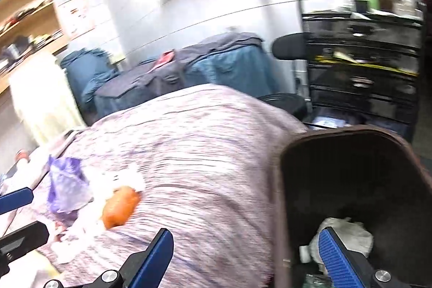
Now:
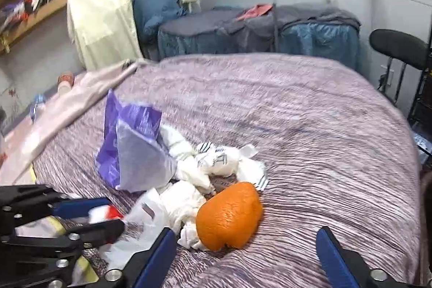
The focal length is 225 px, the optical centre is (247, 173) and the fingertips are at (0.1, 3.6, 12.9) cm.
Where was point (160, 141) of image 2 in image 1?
[83, 178]
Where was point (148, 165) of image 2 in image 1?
[75, 194]
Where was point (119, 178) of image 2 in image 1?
[59, 206]
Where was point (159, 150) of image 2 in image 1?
[80, 182]
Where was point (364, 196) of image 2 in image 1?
[188, 167]
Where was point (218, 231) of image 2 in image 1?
[105, 215]
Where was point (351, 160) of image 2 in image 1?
[184, 149]
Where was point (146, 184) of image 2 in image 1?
[75, 205]
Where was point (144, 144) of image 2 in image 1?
[68, 179]
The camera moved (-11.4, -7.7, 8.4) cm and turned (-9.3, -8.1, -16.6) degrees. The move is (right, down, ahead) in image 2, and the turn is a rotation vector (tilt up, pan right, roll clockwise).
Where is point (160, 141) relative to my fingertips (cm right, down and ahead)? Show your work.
Match in image 1: (83, 178)
Lens distortion: too large to triangulate
Estimated depth: about 24.2 cm
Right of the camera: about -10.0 cm
Down from the camera: about -3.7 cm
Offset = (right, down, depth) - fingertips = (-10.0, -3.7, 24.2) - (0.1, 3.6, 12.9) = (-10.1, -7.3, 11.3) cm
Between the fingers? no
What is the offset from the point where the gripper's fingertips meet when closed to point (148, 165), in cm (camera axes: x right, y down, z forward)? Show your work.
Match in image 1: (75, 194)
Lens distortion: too large to triangulate
Estimated depth: about 19.7 cm
Right of the camera: about -9.4 cm
Down from the camera: about -0.7 cm
Offset = (right, down, depth) - fingertips = (-9.4, -0.7, 19.7) - (0.1, 3.6, 12.9) = (-9.5, -4.3, 6.8) cm
Between the fingers? no
